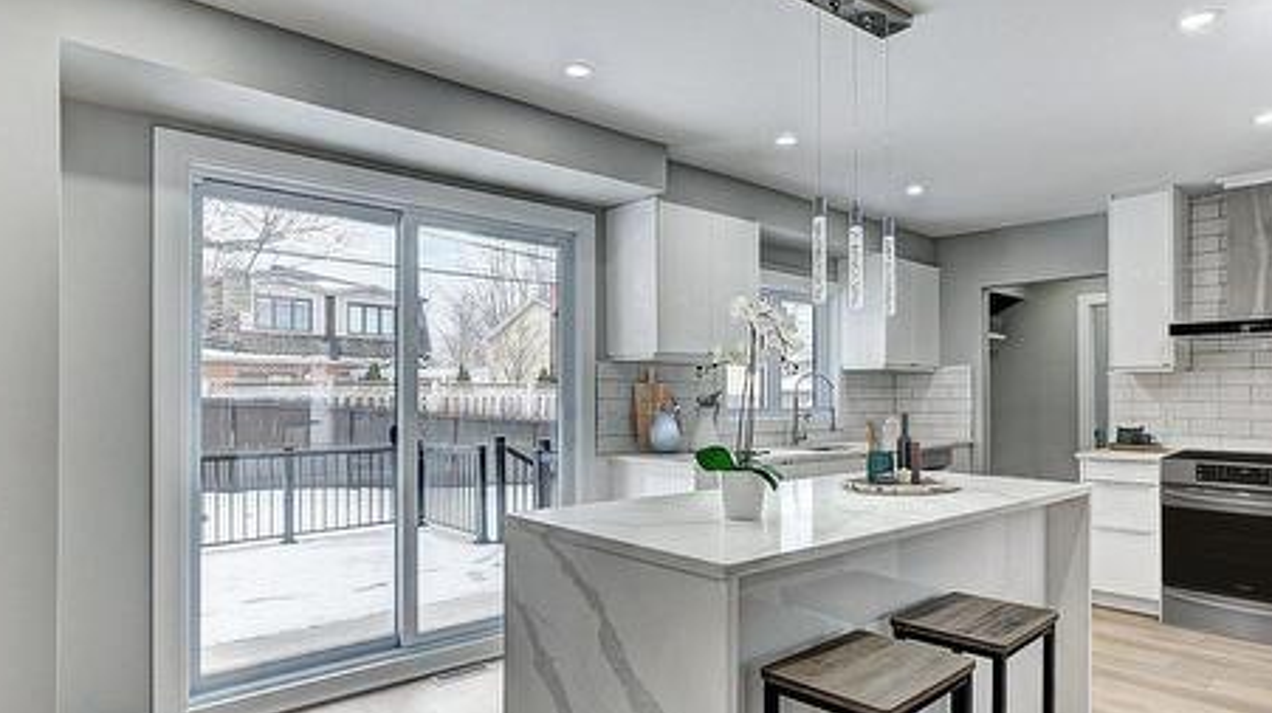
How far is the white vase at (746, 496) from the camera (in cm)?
210.9
